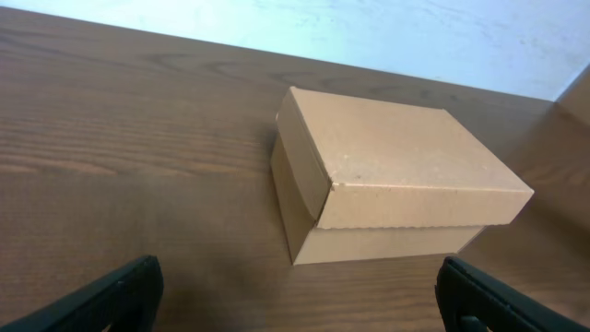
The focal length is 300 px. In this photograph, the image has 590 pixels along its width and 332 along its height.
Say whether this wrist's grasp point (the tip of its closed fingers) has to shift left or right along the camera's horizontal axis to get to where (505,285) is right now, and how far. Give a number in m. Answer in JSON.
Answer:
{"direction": "right", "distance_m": 0.053}

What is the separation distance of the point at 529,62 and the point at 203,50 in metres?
0.813

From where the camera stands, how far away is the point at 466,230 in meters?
0.285

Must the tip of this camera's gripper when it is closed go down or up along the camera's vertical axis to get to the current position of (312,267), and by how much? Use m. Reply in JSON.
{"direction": "down", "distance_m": 0.057}

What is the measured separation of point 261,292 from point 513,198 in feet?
0.747

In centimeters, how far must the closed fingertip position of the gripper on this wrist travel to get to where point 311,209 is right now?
12.2

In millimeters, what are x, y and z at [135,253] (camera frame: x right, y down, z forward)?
(-128, 68, 235)

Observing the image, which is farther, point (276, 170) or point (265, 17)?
point (265, 17)

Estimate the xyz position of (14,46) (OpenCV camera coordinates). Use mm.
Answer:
(-370, -157, 389)

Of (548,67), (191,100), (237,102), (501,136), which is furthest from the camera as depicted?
(548,67)

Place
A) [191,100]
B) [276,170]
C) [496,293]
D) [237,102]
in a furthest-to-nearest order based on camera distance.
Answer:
[237,102] > [191,100] > [276,170] > [496,293]

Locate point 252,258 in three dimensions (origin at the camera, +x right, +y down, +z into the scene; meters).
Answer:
(-0.039, 0.079, 0.258)

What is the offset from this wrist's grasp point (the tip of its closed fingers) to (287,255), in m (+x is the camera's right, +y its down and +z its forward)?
(-0.008, 0.047, 0.174)

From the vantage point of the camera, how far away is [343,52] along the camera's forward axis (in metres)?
0.638

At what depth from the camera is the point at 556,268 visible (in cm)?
35.2

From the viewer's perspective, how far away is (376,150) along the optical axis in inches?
9.32

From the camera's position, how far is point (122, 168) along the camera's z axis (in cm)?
29.2

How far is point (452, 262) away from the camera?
88 mm

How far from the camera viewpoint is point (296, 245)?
258mm

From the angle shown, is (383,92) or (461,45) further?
(461,45)

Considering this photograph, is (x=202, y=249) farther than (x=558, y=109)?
No

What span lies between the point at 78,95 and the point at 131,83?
0.065 meters

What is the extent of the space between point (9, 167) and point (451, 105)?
71.7 centimetres

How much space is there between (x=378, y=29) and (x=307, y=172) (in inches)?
20.28

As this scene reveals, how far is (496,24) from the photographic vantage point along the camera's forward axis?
2.214 ft

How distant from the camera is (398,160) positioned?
0.769 ft

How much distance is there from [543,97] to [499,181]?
0.858m
